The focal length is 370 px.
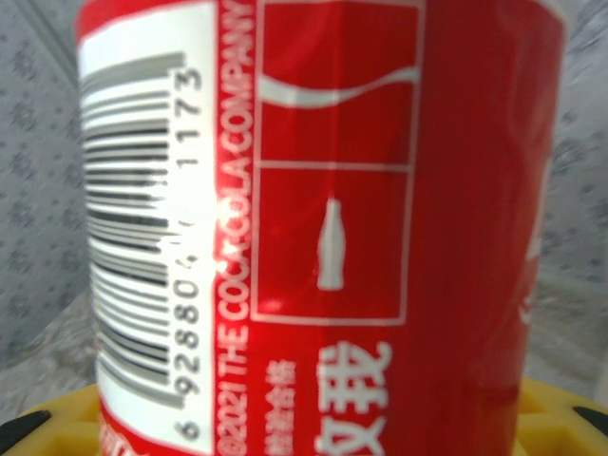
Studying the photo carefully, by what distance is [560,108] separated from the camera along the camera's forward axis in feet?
1.16

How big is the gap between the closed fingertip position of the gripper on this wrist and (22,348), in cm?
76.6

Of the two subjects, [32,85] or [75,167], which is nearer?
[32,85]

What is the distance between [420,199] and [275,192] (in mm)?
21

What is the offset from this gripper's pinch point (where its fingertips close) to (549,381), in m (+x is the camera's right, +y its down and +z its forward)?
(0.255, 0.125, 0.291)

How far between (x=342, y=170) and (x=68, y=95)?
2.710ft

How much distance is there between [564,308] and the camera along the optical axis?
1.426 ft

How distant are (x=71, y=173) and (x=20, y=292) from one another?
0.793 feet

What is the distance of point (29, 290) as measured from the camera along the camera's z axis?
0.70 metres

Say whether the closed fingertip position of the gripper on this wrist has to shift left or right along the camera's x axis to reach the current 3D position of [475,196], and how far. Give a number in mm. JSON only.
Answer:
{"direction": "right", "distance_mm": 25}

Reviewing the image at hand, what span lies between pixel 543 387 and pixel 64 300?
2.877ft

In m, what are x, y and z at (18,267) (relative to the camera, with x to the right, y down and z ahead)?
(-0.528, 0.072, 0.675)

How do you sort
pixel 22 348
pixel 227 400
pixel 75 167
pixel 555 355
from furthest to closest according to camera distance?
pixel 75 167 > pixel 22 348 > pixel 555 355 > pixel 227 400

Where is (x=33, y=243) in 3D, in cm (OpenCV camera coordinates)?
(-51.1, 2.9, 69.0)

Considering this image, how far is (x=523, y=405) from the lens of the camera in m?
0.06

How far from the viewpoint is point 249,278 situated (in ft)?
0.18

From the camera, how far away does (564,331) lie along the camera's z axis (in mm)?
416

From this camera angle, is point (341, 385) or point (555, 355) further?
point (555, 355)

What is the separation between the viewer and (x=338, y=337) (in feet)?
0.18

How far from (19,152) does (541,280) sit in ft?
2.79

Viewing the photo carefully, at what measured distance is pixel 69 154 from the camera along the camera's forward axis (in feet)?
2.36

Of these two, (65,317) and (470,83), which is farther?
(65,317)

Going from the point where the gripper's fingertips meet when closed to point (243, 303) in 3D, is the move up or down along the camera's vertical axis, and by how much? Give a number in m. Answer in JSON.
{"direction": "up", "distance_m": 0.024}

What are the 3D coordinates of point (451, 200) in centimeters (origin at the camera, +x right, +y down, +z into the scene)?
(2.2, -0.4, 5.5)

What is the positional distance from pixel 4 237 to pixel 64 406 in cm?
76.4

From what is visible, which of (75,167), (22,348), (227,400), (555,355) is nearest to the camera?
(227,400)

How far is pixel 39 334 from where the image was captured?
66.1cm
